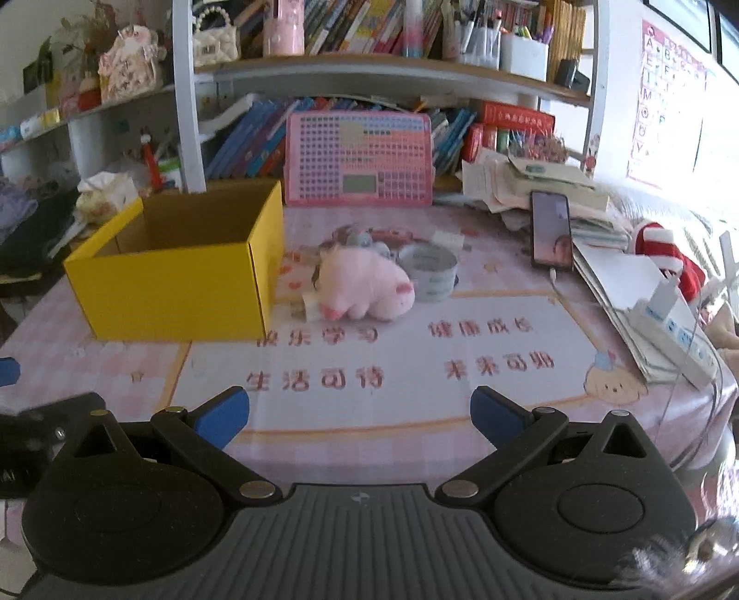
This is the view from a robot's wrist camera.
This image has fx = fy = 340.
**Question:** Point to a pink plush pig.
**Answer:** column 363, row 288

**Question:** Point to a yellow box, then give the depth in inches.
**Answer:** column 180, row 281, 13 inches

